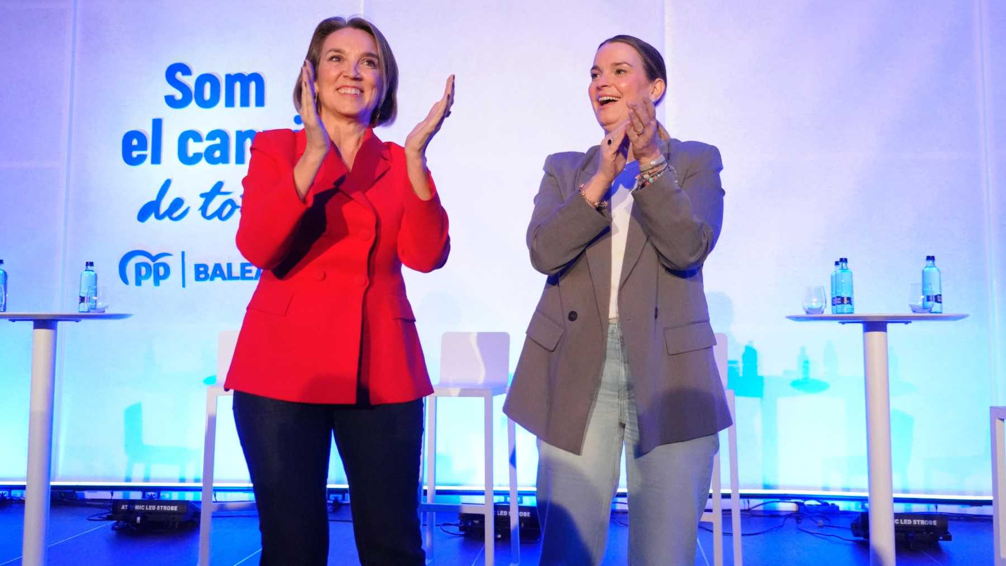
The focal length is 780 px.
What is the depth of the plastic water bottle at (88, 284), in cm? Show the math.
Endpoints: (89, 261), (87, 312)
Real size ~ 26.6 cm
Apparent size = sqrt((89 - 87)**2 + (312 - 261)**2) = 51 px
Depth = focal length * real size / apparent size = 780 * 26.6 / 51 = 406.8 cm
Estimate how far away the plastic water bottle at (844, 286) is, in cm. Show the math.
Endpoints: (841, 257), (842, 314)
Real size ~ 27.1 cm
Apparent size = sqrt((842 - 841)**2 + (314 - 257)**2) = 57 px
Depth = focal length * real size / apparent size = 780 * 27.1 / 57 = 370.8 cm
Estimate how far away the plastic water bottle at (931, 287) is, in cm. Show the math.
Endpoints: (930, 255), (932, 313)
Real size ~ 29.0 cm
Apparent size = sqrt((932 - 930)**2 + (313 - 255)**2) = 58 px
Depth = focal length * real size / apparent size = 780 * 29.0 / 58 = 390.0 cm
